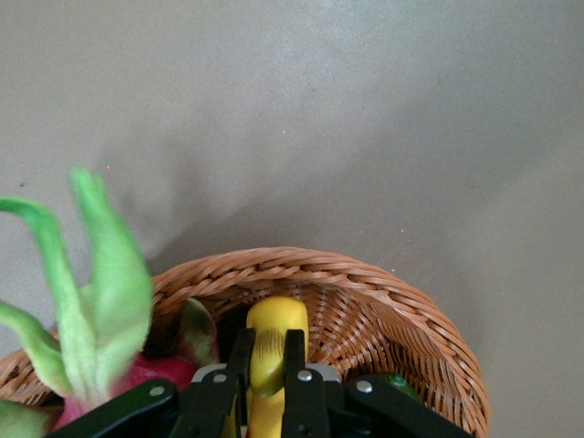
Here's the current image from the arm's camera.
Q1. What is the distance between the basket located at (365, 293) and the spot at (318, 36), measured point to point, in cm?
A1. 16 cm

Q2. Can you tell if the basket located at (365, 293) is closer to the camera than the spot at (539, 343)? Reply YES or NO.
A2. YES

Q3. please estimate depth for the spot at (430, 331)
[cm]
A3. 18 cm

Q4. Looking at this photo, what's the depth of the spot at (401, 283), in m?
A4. 0.18 m

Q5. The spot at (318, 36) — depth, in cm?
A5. 22 cm

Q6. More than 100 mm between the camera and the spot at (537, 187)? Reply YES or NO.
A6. YES

